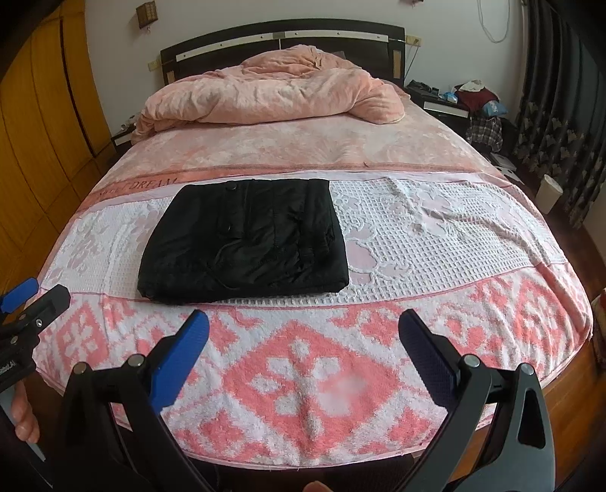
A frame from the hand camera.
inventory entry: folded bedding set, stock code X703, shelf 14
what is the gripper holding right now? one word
nothing

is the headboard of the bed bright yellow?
no, the headboard is mostly black with a pale stripe.

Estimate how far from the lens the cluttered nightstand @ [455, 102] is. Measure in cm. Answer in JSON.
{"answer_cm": 129.3}

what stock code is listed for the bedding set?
the stock code listed is X703.

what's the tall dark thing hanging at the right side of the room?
a patterned curtain

